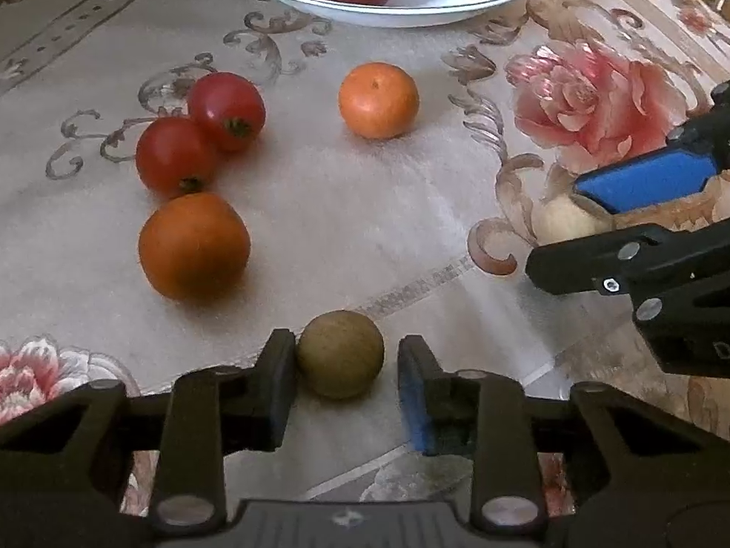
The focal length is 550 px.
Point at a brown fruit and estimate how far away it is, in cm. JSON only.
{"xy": [340, 354], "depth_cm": 13.7}
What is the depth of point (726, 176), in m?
0.20
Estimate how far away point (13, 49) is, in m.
0.24
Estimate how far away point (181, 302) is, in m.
0.17
